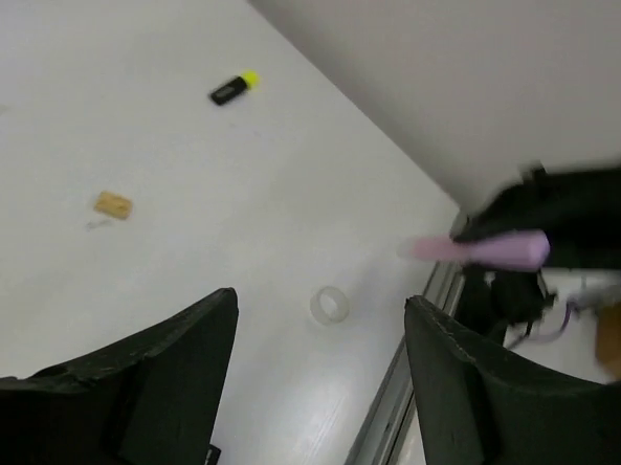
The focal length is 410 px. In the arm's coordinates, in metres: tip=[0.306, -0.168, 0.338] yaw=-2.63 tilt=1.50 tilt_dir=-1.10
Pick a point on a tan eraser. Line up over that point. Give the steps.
Tan eraser: at (112, 204)
Where the gripper would land: (164, 445)
Offset right in the picture ≈ -0.116 m
Offset up in the picture ≈ 0.233 m
Picture right, in the arm's axes = (cos(yaw), sin(yaw)) = (cos(-2.63), sin(-2.63)) = (-0.872, -0.490)
Picture up, in the arm's axes = (-sin(yaw), cos(yaw)) = (0.490, -0.872)
Move = offset right · picture right + offset up · picture up = -0.116 · (-0.872, -0.490) + 0.233 · (0.490, -0.872) = (0.215, -0.146) m
Target = tip + move = (0.306, -0.168) + (0.215, -0.146) = (0.521, -0.314) m
Length of the move = √(0.215² + (-0.146)²) = 0.260 m
Already lined up (within 0.02 m)? 0.260 ≥ 0.02, so no
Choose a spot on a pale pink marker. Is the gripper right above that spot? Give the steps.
Pale pink marker: at (522, 250)
Where the gripper would land: (164, 445)
Offset right in the picture ≈ 0.146 m
Offset up in the picture ≈ 0.080 m
Picture right, in the arm's axes = (cos(yaw), sin(yaw)) = (cos(-2.63), sin(-2.63)) = (-0.872, -0.490)
Picture up, in the arm's axes = (-sin(yaw), cos(yaw)) = (0.490, -0.872)
Move = offset right · picture right + offset up · picture up = 0.146 · (-0.872, -0.490) + 0.080 · (0.490, -0.872) = (-0.088, -0.141) m
Target = tip + move = (0.306, -0.168) + (-0.088, -0.141) = (0.218, -0.309) m
Length of the move = √((-0.088)² + (-0.141)²) = 0.166 m
Lined up (within 0.02 m)? 0.166 ≥ 0.02, so no
